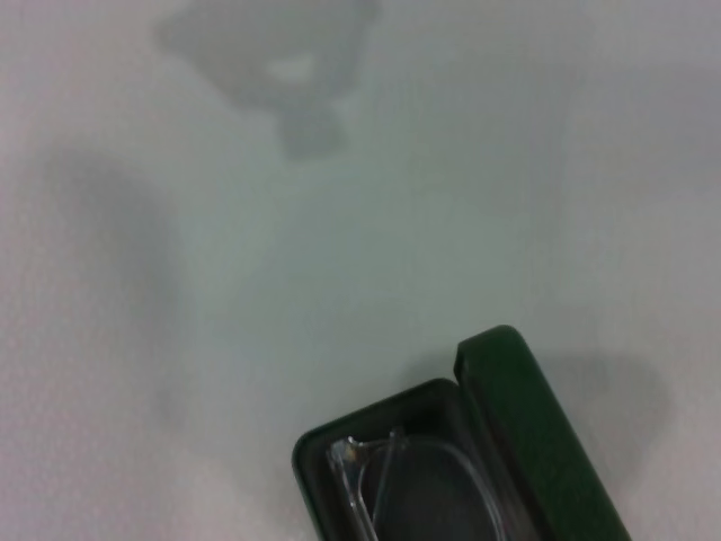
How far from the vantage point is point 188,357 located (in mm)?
253

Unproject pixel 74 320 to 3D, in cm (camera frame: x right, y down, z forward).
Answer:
(-10.6, 1.8, 24.9)

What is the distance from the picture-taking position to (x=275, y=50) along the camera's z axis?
1.005 feet

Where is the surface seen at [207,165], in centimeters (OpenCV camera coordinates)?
(-6.6, -4.4, 28.1)

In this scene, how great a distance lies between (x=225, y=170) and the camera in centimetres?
28.1

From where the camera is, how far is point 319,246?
27.9cm

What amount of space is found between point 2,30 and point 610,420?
294 mm

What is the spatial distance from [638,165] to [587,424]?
5.09 inches

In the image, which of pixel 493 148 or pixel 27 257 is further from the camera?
pixel 493 148

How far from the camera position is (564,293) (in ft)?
0.971

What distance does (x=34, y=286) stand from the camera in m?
0.250

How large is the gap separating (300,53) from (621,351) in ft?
0.630

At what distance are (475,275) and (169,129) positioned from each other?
0.464 feet

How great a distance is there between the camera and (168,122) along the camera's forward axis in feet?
0.928

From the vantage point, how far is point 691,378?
0.296 metres
